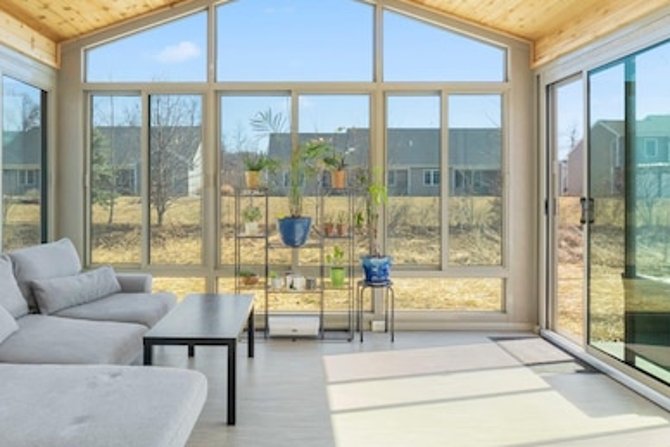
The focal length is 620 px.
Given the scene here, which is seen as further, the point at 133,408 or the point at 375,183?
the point at 375,183

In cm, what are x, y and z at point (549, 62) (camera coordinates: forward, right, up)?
(568, 194, 147)

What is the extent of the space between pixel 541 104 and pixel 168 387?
458cm

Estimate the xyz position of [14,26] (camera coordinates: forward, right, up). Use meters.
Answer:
(4.85, -2.66, 1.63)

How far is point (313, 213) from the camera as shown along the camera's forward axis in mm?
6035

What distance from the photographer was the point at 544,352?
5313 millimetres

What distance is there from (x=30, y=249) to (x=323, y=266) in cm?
267

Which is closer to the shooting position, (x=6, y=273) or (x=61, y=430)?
(x=61, y=430)

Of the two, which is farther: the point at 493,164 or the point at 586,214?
the point at 493,164

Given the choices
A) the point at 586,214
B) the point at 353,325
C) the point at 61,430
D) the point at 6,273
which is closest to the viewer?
the point at 61,430

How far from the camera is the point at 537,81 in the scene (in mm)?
5990

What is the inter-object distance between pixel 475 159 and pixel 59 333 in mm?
4175

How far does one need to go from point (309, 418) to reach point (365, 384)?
2.58 ft

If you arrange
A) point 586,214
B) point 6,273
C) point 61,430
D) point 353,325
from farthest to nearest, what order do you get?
point 353,325 → point 586,214 → point 6,273 → point 61,430

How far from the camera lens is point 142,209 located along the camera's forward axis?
5.94m

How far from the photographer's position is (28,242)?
5334 mm

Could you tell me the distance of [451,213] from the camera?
20.2 ft

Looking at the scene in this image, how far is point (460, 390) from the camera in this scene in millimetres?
4256

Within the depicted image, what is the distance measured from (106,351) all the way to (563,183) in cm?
411

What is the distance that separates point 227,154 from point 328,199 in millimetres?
1095

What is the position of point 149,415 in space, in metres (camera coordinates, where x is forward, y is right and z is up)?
(2.36, -0.72, -0.73)

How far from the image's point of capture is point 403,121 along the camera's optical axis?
608 cm

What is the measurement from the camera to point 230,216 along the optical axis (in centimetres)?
600
